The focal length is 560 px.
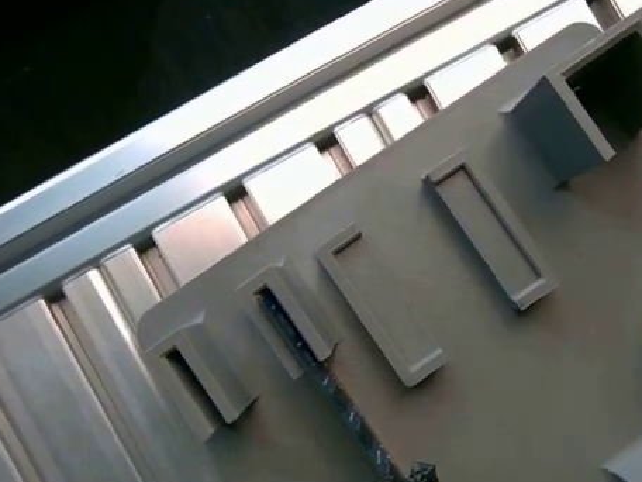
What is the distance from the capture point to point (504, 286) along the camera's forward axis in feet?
0.628

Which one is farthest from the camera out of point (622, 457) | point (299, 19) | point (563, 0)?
point (299, 19)

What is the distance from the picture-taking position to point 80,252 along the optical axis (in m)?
0.217

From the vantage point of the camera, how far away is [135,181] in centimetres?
21.8

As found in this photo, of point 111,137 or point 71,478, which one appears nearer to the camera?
point 71,478

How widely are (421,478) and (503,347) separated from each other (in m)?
0.066

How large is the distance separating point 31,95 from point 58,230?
3.346ft

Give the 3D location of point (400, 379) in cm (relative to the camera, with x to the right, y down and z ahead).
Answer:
(2.9, 5.1, 20.1)

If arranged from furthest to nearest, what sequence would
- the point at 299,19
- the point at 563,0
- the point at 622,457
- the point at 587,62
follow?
the point at 299,19, the point at 563,0, the point at 622,457, the point at 587,62

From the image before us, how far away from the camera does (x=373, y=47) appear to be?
0.216 meters

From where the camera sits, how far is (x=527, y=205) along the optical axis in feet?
0.663

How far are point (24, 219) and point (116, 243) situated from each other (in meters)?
0.036

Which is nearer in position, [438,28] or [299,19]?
[438,28]

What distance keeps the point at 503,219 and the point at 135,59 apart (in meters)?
1.039

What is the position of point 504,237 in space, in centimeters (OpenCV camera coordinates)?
(6.5, -0.1, 19.3)

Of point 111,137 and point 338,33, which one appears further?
point 111,137

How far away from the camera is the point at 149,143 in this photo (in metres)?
0.217

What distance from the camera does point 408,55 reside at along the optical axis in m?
0.215

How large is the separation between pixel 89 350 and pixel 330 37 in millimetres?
150

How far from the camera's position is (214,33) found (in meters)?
1.080

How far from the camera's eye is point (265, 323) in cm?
18.3

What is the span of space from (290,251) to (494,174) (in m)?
0.080

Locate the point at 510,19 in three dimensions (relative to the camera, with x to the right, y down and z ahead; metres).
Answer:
(0.074, -0.086, 0.214)
